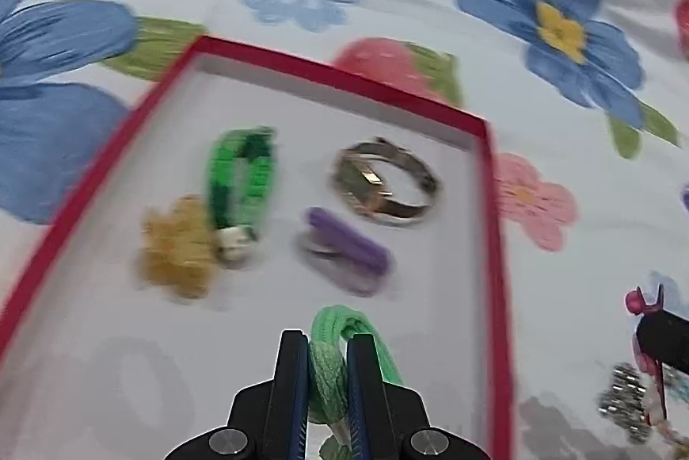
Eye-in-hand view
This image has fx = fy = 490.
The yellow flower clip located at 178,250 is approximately 34 mm in width.
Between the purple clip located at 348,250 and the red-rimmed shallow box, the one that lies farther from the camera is the red-rimmed shallow box.
